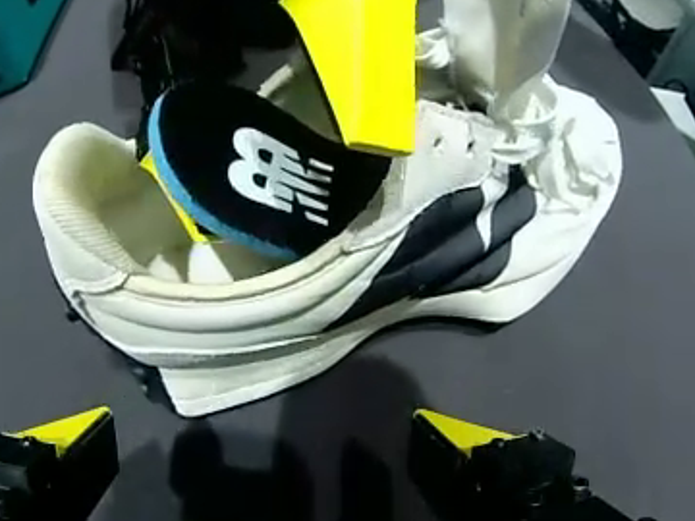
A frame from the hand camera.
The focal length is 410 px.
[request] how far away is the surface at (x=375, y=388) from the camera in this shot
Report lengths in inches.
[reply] It's about 7.3 inches away.
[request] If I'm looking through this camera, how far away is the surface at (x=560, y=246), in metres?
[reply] Roughly 0.188 metres from the viewpoint.
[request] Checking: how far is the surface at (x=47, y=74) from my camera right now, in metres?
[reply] 0.260 metres.
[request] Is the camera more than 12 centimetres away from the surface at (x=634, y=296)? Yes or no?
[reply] yes
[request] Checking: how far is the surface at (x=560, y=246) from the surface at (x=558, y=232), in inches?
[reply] ~0.3 inches
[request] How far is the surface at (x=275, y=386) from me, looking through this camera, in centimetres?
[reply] Its depth is about 17.3 centimetres.
